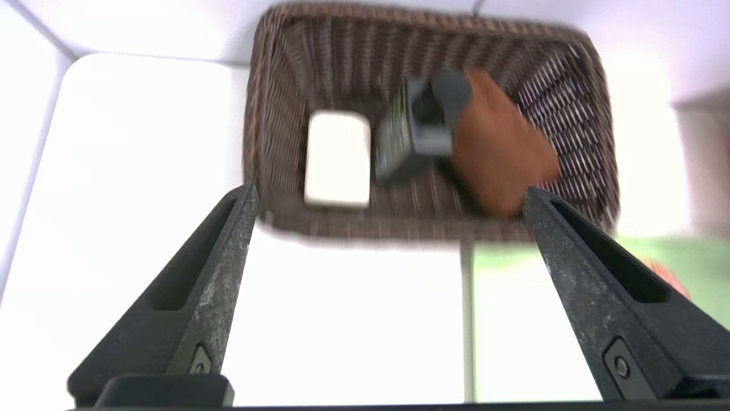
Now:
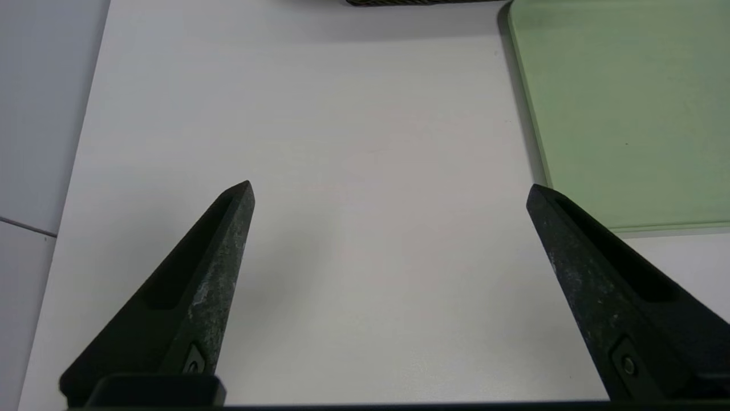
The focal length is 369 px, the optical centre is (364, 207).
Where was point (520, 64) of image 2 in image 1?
[476, 311]
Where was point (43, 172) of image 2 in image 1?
out of view
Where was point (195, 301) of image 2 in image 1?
on the gripper
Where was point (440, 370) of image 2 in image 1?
out of view
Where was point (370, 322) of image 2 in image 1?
out of view
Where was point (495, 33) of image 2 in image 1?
[458, 261]
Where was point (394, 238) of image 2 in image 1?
out of view
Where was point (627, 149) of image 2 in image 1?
out of view
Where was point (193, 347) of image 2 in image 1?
on the gripper
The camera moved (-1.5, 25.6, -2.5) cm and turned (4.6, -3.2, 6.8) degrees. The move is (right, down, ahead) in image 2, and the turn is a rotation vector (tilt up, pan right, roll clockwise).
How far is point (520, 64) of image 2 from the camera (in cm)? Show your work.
In image 1: (476, 311)
Lens distortion: small
With the camera's turn undone = (476, 311) rotated by (-4.6, 3.2, -6.8) degrees = (516, 330)
Parallax in y = 330 − 64 = 266 px
Pixels from centre = 330 − 207 = 123 px
Depth = (focal length × move down − pixels from centre × move ahead) / parallax = (369 × 25.6 − 123 × (-2.5)) / 266 = (9446.4 − (-307.5)) / 266 = 9753.9 / 266 = 36.7 cm
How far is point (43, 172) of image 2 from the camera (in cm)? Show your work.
In image 1: out of view, so can't triangulate
Estimated depth ≈ 30.1 cm
